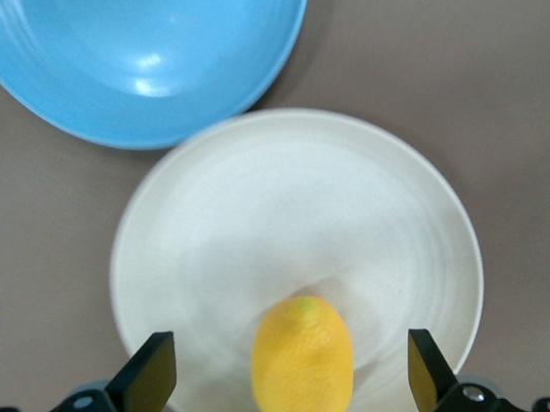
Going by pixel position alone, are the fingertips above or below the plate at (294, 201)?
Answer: Below
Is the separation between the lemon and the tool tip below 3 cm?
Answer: No
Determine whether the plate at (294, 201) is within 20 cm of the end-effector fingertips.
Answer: Yes
